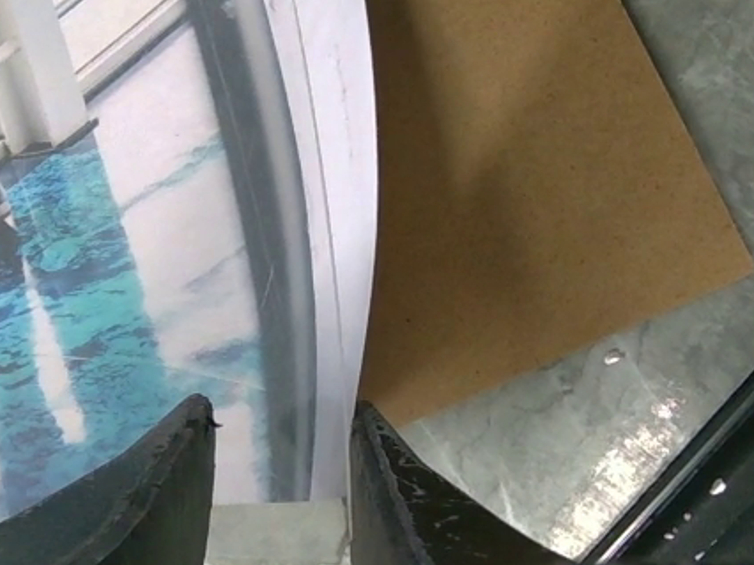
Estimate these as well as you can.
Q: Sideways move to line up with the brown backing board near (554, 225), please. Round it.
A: 6 centimeters right
